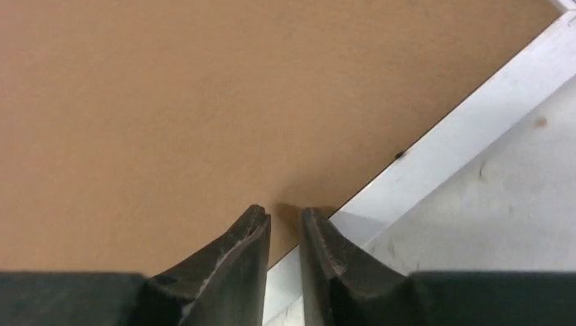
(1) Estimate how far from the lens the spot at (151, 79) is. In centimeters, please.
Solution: 18.0 cm.
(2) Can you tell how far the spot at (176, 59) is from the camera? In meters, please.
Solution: 0.175 m.
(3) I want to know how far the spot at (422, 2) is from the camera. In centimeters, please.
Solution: 14.1 cm.
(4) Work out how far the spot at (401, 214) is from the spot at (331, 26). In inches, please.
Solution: 3.4 in.
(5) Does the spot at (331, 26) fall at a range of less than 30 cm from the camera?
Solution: Yes.
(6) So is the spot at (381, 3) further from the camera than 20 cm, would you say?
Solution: No.
